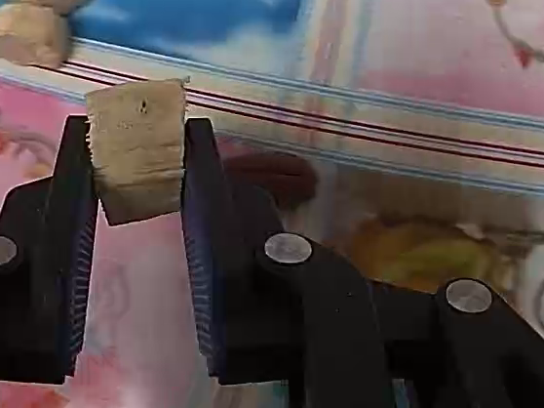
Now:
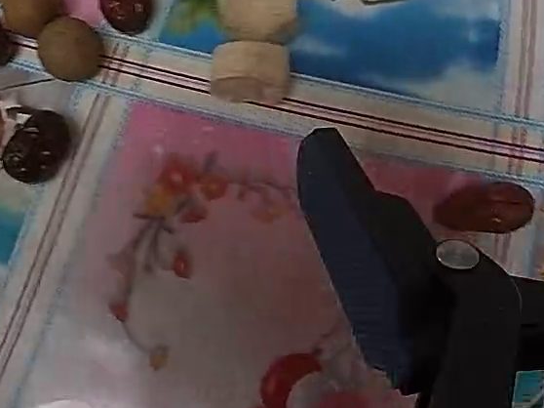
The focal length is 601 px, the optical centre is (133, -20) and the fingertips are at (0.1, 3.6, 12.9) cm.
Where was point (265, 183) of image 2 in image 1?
[40, 142]
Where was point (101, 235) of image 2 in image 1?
out of view
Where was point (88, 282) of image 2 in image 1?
out of view
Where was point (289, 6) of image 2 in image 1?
out of view
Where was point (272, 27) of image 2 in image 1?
out of view
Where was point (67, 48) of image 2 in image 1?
out of view
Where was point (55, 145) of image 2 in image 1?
out of view
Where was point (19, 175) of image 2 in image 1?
out of view
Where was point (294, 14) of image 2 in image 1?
out of view
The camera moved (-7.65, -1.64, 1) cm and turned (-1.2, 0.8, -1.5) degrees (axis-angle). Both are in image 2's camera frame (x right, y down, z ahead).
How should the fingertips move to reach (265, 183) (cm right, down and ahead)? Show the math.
Same point in image 1: (40, 142)
Lens distortion: large, but it mostly cancels out here
Corrected for the turn = (40, 142) rotated by (1.2, -0.8, 1.5) degrees = (28, 126)
Parallax in x = 28 − 265 = -237 px
Pixels from centre = 28 − 133 = -105 px
Depth = (focal length × move right − pixels from centre × move ahead) / parallax = (601 × (-7.65) − (-105) × 1) / (-237) = (-4597.65 − (-105)) / (-237) = -4492.65 / (-237) = 19.0 cm
Right of the camera ≈ 4.4 cm
Down from the camera ≈ 6.8 cm
Offset = (right, down, depth) − fingertips = (4.4, 6.8, 19.0) − (0.1, 3.6, 12.9) = (4.3, 3.2, 6.1) cm
Would the fingertips close on that exact spot? no
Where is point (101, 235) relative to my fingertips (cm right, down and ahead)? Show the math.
Same point in image 1: out of view, so can't triangulate
Estimated depth ≈ 18.4 cm
Right of the camera ≈ -1.0 cm
Down from the camera ≈ 8.3 cm
Offset = (right, down, depth) − fingertips = (-1.0, 8.3, 18.4) − (0.1, 3.6, 12.9) = (-1.1, 4.7, 5.5) cm
Would the fingertips close on that exact spot? no
